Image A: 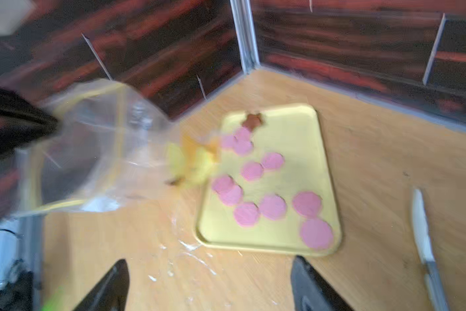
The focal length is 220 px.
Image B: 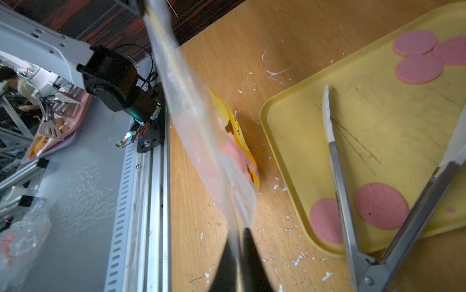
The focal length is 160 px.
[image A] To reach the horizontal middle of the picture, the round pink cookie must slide left.
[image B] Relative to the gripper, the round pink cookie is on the right.
